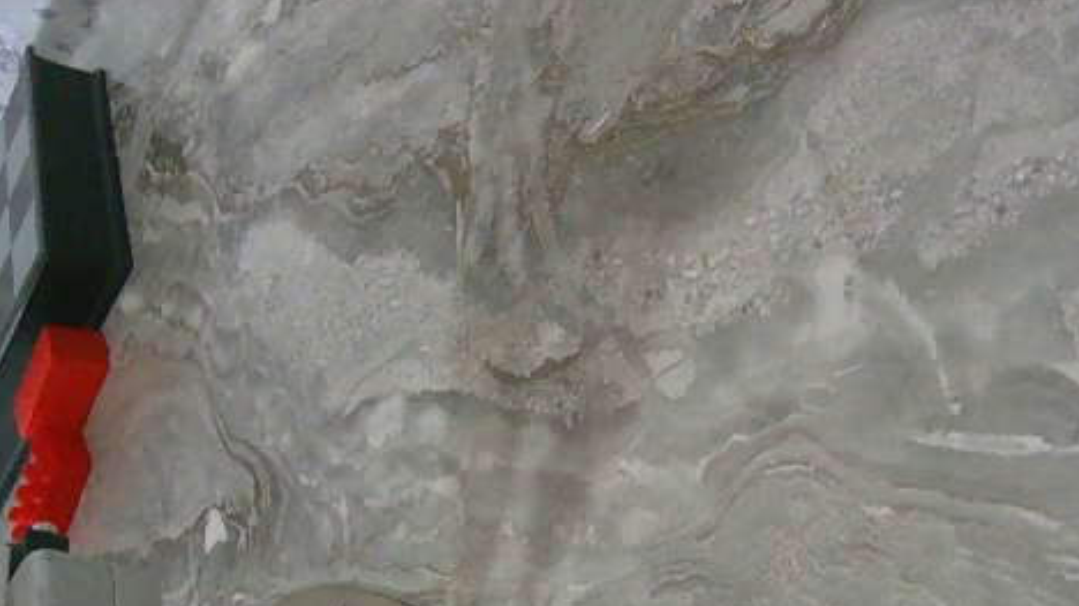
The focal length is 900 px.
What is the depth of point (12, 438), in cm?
56.4
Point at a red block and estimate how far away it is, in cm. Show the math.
Position in the image: (65, 372)
Opposite edges: (42, 434), (82, 331)
Size in the image = √((82 - 42)² + (434 - 331)²) = 110 px
Actual size ≈ 6.2 cm
Distance from the camera = focal length × actual size / size in the image = 900 × 6.2 / 110 = 50.7 cm
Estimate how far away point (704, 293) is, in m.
0.215
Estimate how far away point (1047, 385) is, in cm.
15.9
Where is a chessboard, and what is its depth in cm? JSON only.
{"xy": [40, 250], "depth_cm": 47.8}
